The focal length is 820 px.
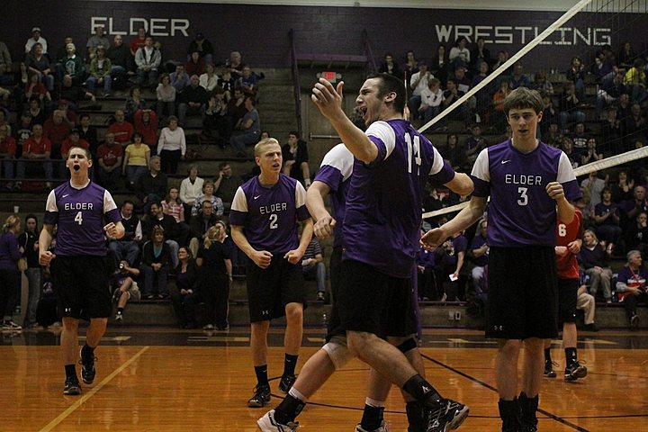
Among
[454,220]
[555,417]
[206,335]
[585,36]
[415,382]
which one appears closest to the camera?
[415,382]

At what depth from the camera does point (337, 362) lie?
459cm

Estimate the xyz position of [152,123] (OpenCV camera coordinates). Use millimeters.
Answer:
(-4053, -2181, 19297)

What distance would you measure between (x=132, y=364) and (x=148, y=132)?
11.0 m

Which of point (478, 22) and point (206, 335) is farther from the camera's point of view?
point (478, 22)

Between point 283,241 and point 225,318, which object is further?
point 225,318

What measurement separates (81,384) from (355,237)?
4.24m

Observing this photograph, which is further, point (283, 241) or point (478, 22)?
point (478, 22)

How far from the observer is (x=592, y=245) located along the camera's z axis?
15.1 meters

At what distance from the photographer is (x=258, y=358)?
21.9ft

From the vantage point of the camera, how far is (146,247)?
15.0 m

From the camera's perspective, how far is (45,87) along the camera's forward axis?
67.6 feet

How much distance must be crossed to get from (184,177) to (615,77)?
9842 millimetres

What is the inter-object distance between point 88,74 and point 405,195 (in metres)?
19.0

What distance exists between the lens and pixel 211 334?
13141 millimetres

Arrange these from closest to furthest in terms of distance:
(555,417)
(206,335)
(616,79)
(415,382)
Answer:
1. (415,382)
2. (555,417)
3. (206,335)
4. (616,79)

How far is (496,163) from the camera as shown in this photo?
5.15 metres

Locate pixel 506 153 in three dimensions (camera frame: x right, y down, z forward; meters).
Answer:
(1.15, -0.40, 5.16)

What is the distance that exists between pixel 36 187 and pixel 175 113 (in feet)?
14.8

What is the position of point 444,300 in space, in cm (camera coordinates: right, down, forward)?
(225, 157, 1527)

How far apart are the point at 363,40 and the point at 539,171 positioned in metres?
19.6

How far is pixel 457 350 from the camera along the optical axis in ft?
35.7

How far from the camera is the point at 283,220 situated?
6914mm
